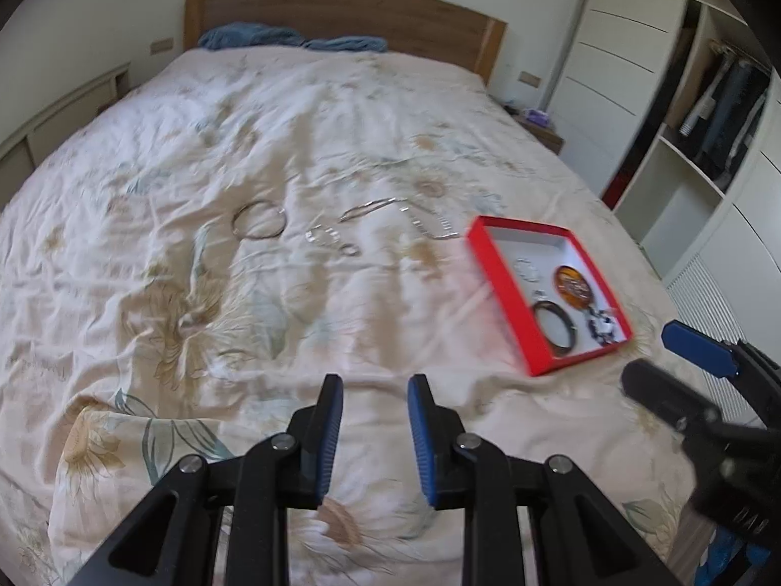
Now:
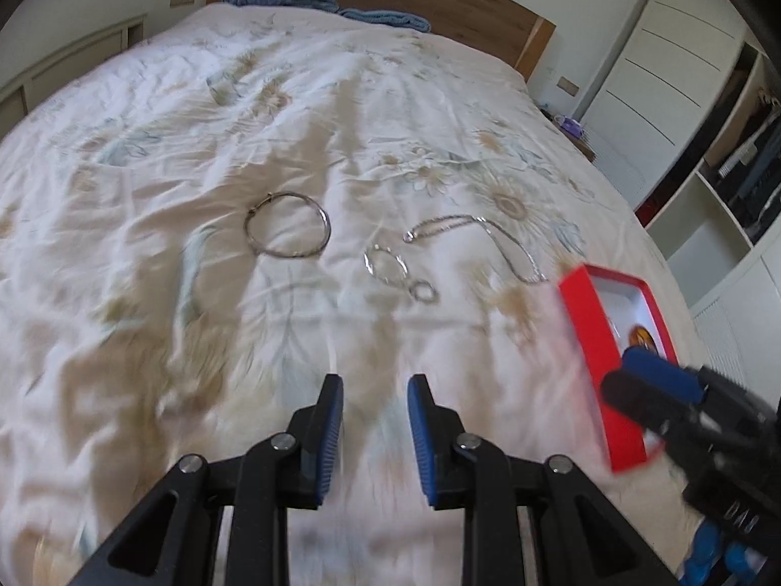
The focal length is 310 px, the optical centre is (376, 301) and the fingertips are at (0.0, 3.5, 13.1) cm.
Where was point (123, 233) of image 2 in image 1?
[154, 233]
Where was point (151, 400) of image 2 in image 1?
[175, 319]
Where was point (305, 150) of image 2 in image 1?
[269, 172]
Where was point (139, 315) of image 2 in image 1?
[169, 273]
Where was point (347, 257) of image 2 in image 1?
[297, 234]
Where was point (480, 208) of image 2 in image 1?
[400, 192]
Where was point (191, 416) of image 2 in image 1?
[199, 325]
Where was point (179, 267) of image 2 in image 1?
[192, 248]
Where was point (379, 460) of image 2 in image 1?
[311, 345]
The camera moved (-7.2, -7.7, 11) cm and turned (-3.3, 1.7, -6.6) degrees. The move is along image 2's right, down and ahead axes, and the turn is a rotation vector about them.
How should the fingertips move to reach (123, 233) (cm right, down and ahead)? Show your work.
In image 1: (154, 233)
Lens distortion: too large to triangulate
Depth by eye ≈ 17.0 cm
Right of the camera ≈ -18.9 cm
Down from the camera ≈ -5.1 cm
Offset = (right, down, depth) − fingertips = (-18.9, -5.1, 17.0) − (0.0, 3.5, 13.1) = (-18.9, -8.6, 3.9) cm
Between the fingers? no
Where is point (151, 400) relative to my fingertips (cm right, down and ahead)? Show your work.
In image 1: (175, 319)
Lens distortion: too large to triangulate
Depth by eye ≈ 13.6 cm
Right of the camera ≈ -12.8 cm
Down from the camera ≈ 5.6 cm
Offset = (right, down, depth) − fingertips = (-12.8, 5.6, 13.6) − (0.0, 3.5, 13.1) = (-12.8, 2.1, 0.5) cm
Between the fingers? no
